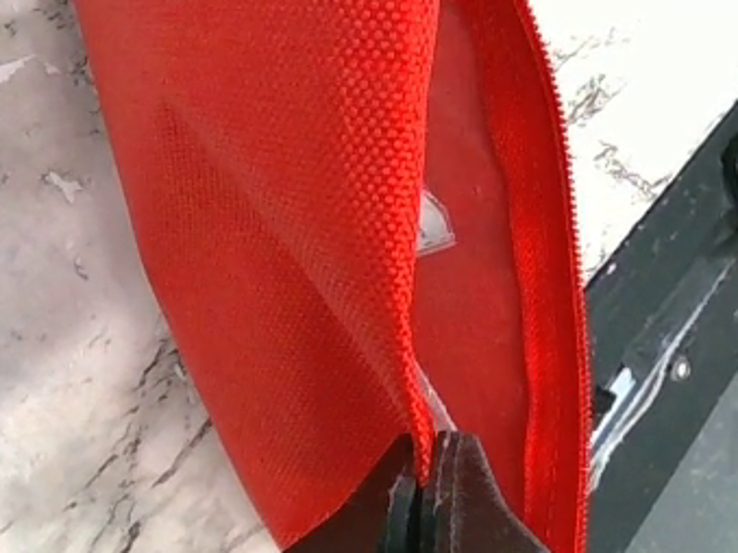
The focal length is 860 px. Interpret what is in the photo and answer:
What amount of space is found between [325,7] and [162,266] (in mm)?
96

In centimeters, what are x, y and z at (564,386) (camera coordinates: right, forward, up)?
(4.2, 18.0, -2.4)

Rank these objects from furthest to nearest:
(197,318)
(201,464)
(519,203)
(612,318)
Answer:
(612,318) > (201,464) > (197,318) > (519,203)

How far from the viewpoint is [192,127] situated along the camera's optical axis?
0.546 ft

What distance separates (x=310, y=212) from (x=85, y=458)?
0.378 ft

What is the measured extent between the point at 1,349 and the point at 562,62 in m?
0.214

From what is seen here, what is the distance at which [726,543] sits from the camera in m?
0.454

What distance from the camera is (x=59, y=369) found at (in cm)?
20.9

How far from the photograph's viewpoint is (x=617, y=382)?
1.190 ft

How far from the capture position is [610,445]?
0.361 metres

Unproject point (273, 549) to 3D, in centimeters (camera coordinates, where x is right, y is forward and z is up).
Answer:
(-2.8, 25.3, -8.1)

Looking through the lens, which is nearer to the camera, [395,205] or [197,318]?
[395,205]

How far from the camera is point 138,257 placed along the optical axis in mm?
218

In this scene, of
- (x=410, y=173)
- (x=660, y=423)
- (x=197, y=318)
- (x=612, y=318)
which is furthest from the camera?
(x=660, y=423)

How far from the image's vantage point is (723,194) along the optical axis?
0.407 metres

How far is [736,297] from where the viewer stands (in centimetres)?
42.1

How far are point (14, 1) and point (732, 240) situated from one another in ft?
1.116

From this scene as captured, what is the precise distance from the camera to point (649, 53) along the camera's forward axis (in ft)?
1.154

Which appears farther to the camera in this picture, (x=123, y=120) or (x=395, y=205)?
(x=123, y=120)

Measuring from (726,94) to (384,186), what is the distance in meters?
0.330

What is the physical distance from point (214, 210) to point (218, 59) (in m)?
0.041

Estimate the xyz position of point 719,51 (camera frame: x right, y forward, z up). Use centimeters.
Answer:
(16.2, 38.7, 10.5)

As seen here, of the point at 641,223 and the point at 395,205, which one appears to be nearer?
the point at 395,205
